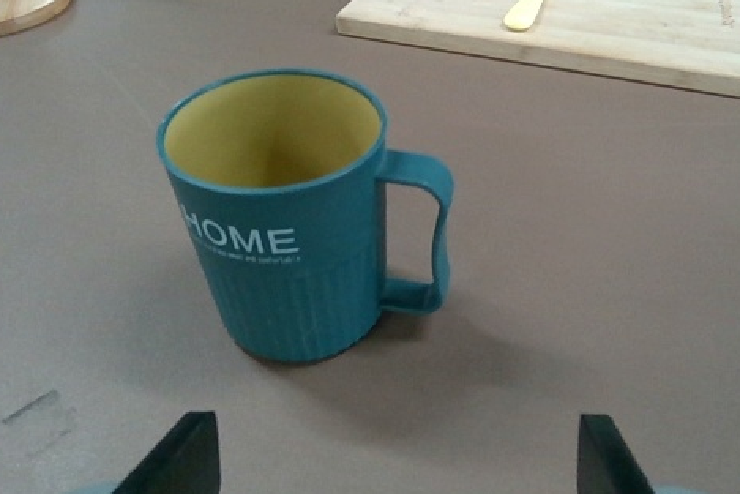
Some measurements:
L/R offset from the gripper to the cup near [280, 163]: left: 6.1 cm
in-hand camera vertical offset from the gripper's centerline to the cup near [280, 163]: up: 7.7 cm
axial distance tip to the cup near [280, 163]: 11.9 cm
